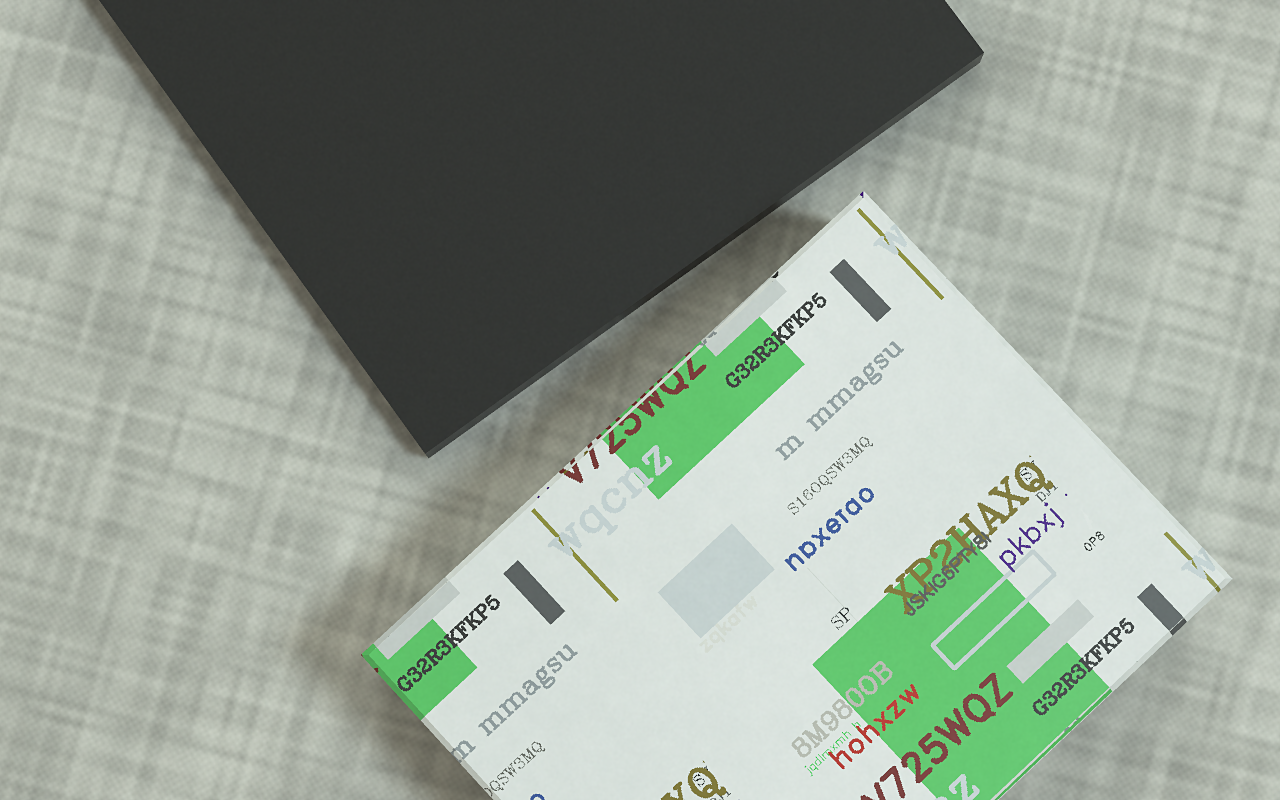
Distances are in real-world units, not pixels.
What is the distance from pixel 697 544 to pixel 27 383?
4.13 inches

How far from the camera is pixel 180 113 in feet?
1.541

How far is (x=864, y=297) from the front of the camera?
44.1 centimetres

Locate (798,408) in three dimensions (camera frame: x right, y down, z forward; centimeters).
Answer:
(2.1, 0.1, 44.0)

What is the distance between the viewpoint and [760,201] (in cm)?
46.7

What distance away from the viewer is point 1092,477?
43.8cm

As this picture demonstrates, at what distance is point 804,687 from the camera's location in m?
0.436

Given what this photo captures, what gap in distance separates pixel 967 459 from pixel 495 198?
0.080 metres

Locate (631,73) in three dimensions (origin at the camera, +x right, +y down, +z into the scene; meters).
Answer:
(-0.001, -0.047, 0.470)

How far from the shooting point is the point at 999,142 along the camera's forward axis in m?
0.475

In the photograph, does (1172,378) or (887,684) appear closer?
(887,684)

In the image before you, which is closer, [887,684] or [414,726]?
[887,684]

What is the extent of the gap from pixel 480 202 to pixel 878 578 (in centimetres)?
8.2

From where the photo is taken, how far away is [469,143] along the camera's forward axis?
469 mm

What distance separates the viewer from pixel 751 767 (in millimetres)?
434

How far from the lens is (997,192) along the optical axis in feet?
1.555

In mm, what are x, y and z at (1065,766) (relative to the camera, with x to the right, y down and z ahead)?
(61, 52, 464)

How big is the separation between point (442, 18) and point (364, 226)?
32 mm

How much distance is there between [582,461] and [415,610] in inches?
1.18
